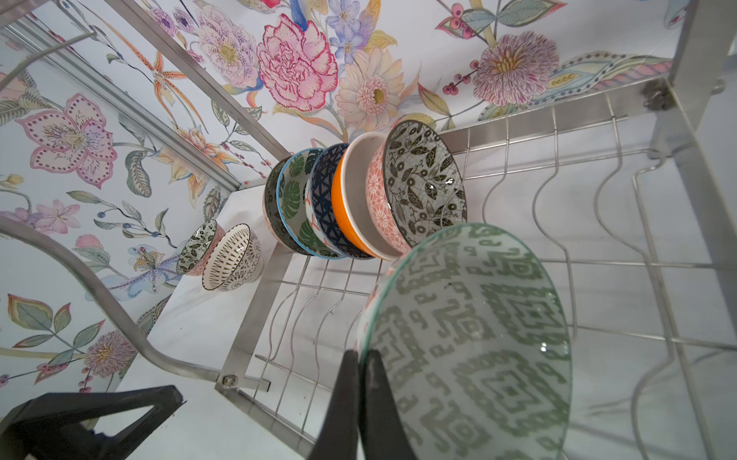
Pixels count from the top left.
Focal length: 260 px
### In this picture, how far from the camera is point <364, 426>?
7.0 cm

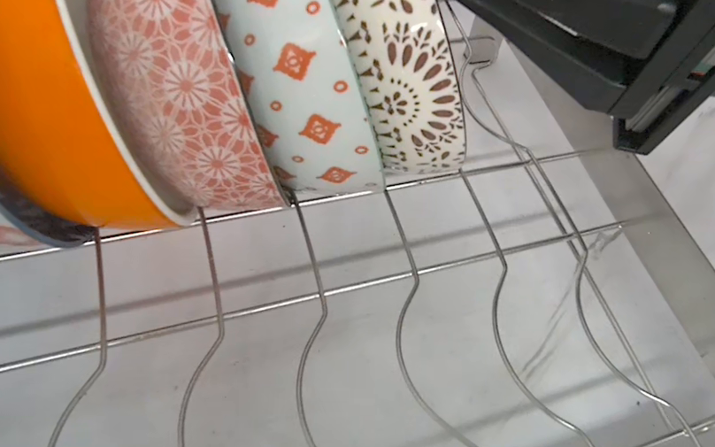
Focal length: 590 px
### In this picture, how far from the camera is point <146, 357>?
25.2 cm

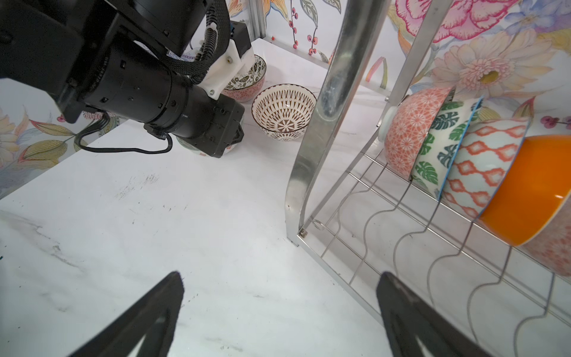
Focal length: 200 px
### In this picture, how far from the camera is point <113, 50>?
13.4 cm

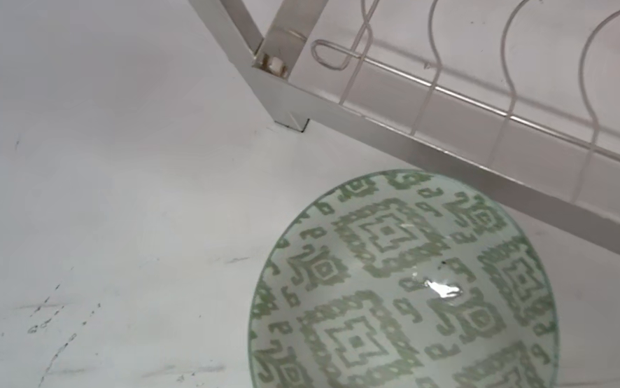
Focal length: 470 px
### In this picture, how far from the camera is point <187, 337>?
26.0 cm

